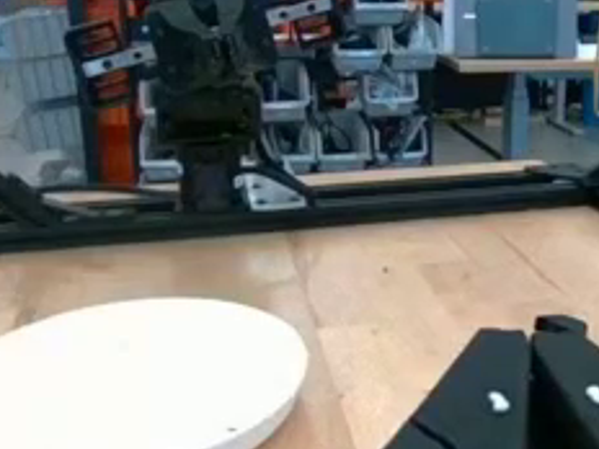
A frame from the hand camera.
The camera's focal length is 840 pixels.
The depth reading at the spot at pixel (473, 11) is 228.2cm.
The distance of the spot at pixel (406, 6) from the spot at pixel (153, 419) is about 206.5cm.
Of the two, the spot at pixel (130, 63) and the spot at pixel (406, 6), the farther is the spot at pixel (406, 6).
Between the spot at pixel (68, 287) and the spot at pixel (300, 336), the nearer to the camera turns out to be the spot at pixel (300, 336).
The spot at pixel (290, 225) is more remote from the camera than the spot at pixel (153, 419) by 31.5cm.
